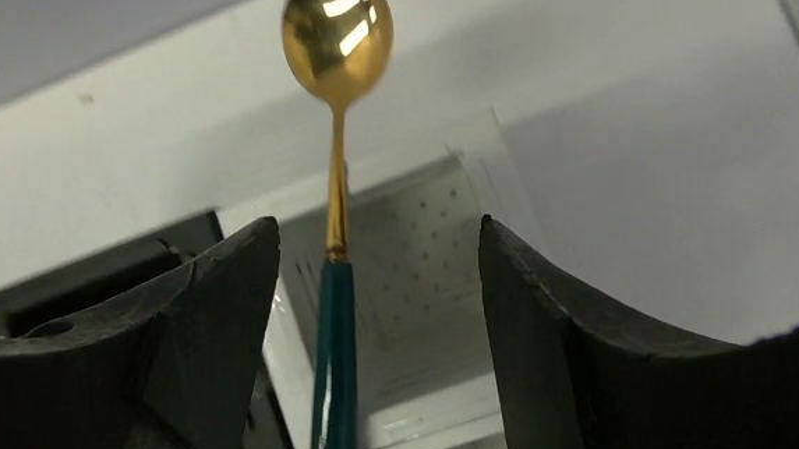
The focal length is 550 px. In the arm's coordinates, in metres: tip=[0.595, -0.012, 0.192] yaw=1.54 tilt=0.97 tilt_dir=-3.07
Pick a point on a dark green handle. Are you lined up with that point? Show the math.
Dark green handle: at (333, 431)
Going straight down, the gripper lands at: (432, 221)
Gap right in the picture: about -0.016 m
Gap up in the picture: about -0.061 m
Picture right, in the arm's axes = (cos(yaw), sin(yaw)) = (cos(1.54), sin(1.54)) = (0.031, 1.000)
Picture up, in the arm's axes = (-sin(yaw), cos(yaw)) = (-1.000, 0.031)
Move = gap right * picture right + gap up * picture up = -0.016 * (0.031, 1.000) + (-0.061) * (-1.000, 0.031) = (0.061, -0.018) m
Target = tip + move = (0.595, -0.012) + (0.061, -0.018) = (0.656, -0.030) m
Length of the move = sqrt(0.061^2 + (-0.018)^2) = 0.064 m
Lined up (within 0.02 m)? 0.064 >= 0.02, so no
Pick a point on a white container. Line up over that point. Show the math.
White container: at (451, 382)
Going straight down, the gripper lands at: (432, 221)
Gap right in the picture: about 0.017 m
Gap up in the picture: about -0.055 m
Picture right, in the arm's axes = (cos(yaw), sin(yaw)) = (cos(1.54), sin(1.54)) = (0.031, 1.000)
Picture up, in the arm's axes = (-sin(yaw), cos(yaw)) = (-1.000, 0.031)
Move = gap right * picture right + gap up * picture up = 0.017 * (0.031, 1.000) + (-0.055) * (-1.000, 0.031) = (0.056, 0.015) m
Target = tip + move = (0.595, -0.012) + (0.056, 0.015) = (0.651, 0.003) m
Length of the move = sqrt(0.056^2 + 0.015^2) = 0.058 m
Lined up before moving (within 0.02 m)? 0.058 >= 0.02, so no
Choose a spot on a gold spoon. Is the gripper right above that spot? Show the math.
Gold spoon: at (336, 16)
Going straight down, the gripper lands at: (432, 221)
Gap right in the picture: about -0.020 m
Gap up in the picture: about 0.072 m
Picture right, in the arm's axes = (cos(yaw), sin(yaw)) = (cos(1.54), sin(1.54)) = (0.031, 1.000)
Picture up, in the arm's axes = (-sin(yaw), cos(yaw)) = (-1.000, 0.031)
Move = gap right * picture right + gap up * picture up = -0.020 * (0.031, 1.000) + 0.072 * (-1.000, 0.031) = (-0.073, -0.018) m
Target = tip + move = (0.595, -0.012) + (-0.073, -0.018) = (0.522, -0.030) m
Length of the move = sqrt((-0.073)^2 + (-0.018)^2) = 0.075 m
Lined up (within 0.02 m)? 0.075 >= 0.02, so no
